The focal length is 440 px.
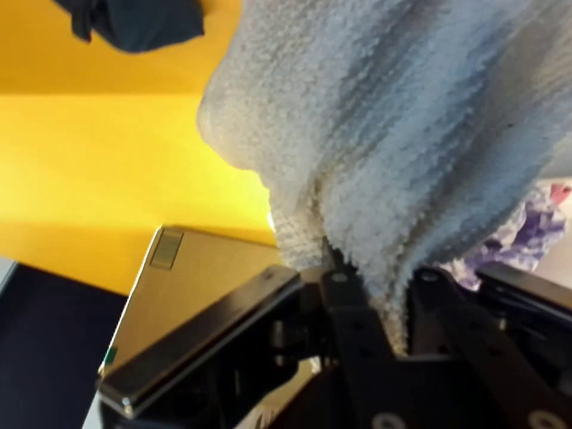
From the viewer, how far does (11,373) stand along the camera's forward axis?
2.106 metres

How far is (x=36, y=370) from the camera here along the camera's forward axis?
214.6cm

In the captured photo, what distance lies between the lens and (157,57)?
470mm

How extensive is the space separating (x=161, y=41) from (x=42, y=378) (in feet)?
7.417

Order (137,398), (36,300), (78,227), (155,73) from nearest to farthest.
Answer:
1. (137,398)
2. (155,73)
3. (78,227)
4. (36,300)

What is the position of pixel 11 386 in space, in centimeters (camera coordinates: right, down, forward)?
(-130.9, 82.0, 208.4)

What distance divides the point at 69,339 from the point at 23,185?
1819 mm

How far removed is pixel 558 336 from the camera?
110 mm

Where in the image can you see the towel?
[412, 120]

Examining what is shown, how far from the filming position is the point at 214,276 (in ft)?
2.449

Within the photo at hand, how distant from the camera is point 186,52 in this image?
459mm

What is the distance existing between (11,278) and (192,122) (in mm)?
2235

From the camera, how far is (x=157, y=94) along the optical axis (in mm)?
513

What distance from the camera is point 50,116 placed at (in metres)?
0.572

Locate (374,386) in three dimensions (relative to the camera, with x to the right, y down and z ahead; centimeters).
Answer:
(1.6, 3.1, 8.0)

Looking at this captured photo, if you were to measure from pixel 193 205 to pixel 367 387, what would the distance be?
638 mm

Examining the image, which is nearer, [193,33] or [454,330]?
[454,330]

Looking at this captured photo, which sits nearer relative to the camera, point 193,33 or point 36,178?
point 193,33
